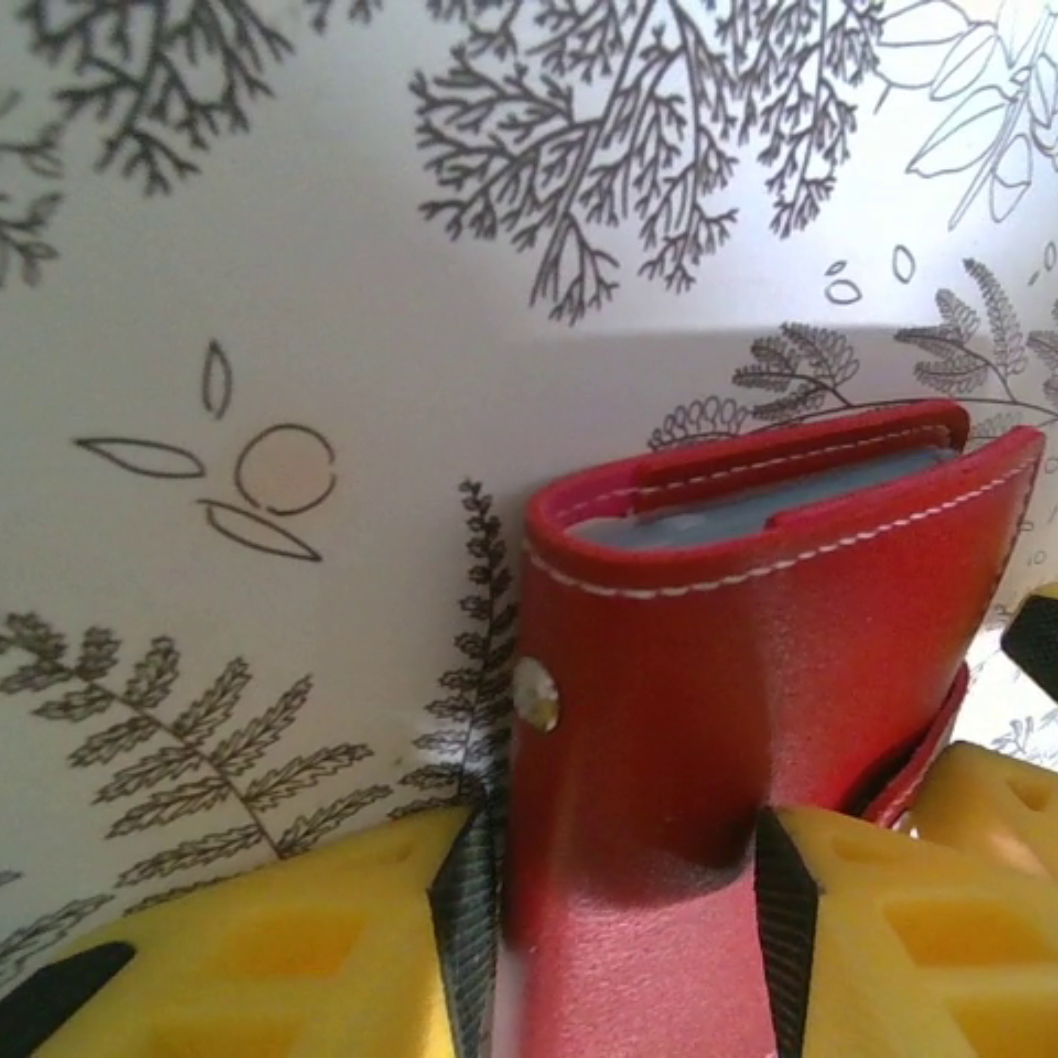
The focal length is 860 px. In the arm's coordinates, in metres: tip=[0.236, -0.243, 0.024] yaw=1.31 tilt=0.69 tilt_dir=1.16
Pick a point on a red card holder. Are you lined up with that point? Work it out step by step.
Red card holder: at (702, 684)
Going straight down, the gripper lands at: (625, 844)
Gap right in the picture ≈ 0.003 m
Gap up in the picture ≈ 0.028 m
Picture right, in the arm's axes = (cos(yaw), sin(yaw)) = (cos(1.31), sin(1.31)) = (0.258, 0.966)
Picture up, in the arm's axes = (-sin(yaw), cos(yaw)) = (-0.966, 0.258)
Move = gap right · picture right + gap up · picture up = 0.003 · (0.258, 0.966) + 0.028 · (-0.966, 0.258) = (-0.026, 0.010) m
Goal = tip + move = (0.236, -0.243) + (-0.026, 0.010) = (0.210, -0.233) m
Length of the move = √((-0.026)² + 0.010²) = 0.028 m
Lined up (within 0.02 m)? 0.028 ≥ 0.02, so no
